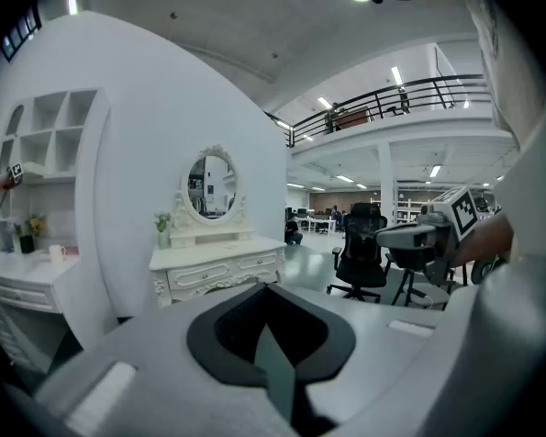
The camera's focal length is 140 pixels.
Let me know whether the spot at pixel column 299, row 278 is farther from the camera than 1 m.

yes

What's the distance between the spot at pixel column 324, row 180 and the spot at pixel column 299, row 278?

about 4.419 m

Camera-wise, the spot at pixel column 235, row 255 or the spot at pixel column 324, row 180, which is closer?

the spot at pixel column 235, row 255

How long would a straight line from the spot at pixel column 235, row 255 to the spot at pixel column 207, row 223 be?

about 0.459 m

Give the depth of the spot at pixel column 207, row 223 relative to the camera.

about 1.173 m

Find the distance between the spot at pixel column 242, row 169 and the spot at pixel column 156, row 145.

about 0.841 m

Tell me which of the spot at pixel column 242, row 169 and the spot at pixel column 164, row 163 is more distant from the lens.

the spot at pixel column 242, row 169

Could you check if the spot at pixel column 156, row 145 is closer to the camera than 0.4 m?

no

